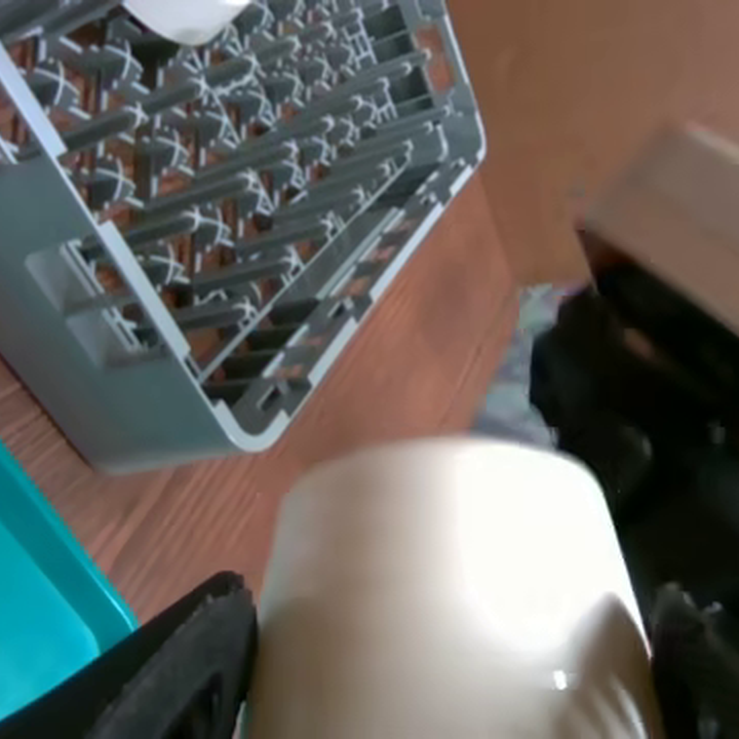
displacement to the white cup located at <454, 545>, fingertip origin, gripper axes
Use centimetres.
0.1 cm right; 1.4 cm up; 0.3 cm back
